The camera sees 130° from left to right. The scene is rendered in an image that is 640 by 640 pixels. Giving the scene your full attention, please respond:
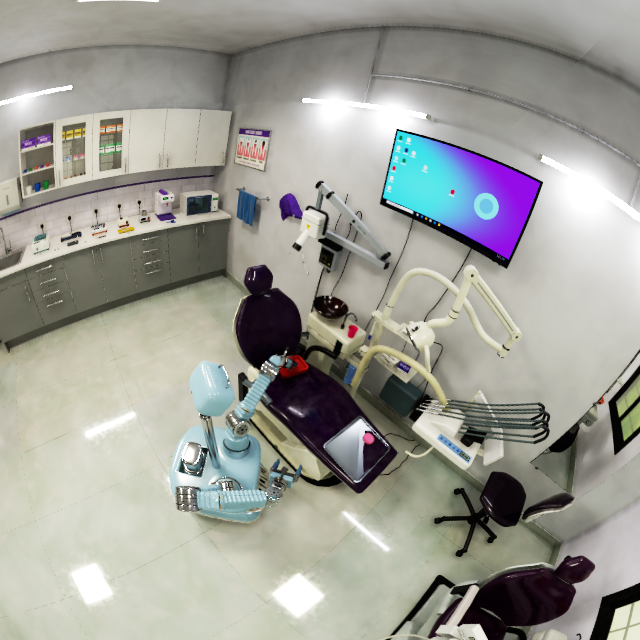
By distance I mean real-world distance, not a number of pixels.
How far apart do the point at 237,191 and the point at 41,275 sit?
2396mm

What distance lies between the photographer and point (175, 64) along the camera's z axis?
1.92 meters

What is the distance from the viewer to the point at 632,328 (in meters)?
0.84

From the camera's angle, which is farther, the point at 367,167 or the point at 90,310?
the point at 90,310

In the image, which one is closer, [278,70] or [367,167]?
[367,167]

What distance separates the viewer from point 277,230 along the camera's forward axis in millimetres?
2673

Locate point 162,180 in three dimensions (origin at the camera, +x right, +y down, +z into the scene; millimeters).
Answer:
(-1926, -1706, 2773)

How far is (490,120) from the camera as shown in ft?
3.58

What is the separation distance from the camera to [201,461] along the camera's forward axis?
4.317 ft

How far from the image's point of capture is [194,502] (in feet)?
2.49

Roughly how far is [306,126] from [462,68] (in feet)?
4.46

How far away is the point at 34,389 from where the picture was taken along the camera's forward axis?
1.60m

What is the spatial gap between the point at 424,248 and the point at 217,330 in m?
2.19

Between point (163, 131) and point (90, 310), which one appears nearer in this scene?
point (163, 131)

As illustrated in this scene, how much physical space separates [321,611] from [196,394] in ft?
5.12

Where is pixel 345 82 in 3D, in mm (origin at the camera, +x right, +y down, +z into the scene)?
(193, -1793, 1587)

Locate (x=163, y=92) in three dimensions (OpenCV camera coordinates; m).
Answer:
(-1.759, -2.556, 2.073)

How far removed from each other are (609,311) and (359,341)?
169.8 cm

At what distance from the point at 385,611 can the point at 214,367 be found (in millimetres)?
1852

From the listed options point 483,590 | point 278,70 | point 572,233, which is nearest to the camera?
point 483,590

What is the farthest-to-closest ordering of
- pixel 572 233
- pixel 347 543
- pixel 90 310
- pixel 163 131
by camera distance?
pixel 90 310
pixel 163 131
pixel 347 543
pixel 572 233

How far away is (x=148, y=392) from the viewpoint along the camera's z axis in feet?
6.71

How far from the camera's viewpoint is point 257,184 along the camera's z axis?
105.10 inches
